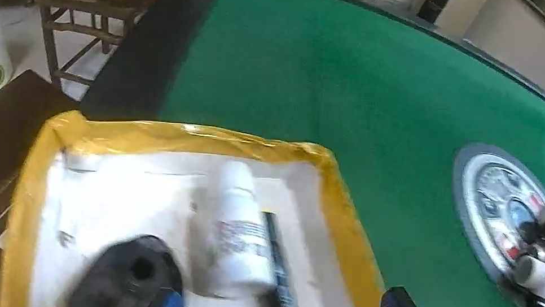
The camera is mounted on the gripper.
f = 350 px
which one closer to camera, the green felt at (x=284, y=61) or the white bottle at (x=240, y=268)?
The white bottle.

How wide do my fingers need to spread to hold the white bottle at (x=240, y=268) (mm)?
31mm.

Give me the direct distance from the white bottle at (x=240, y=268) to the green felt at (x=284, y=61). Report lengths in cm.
25.5cm.

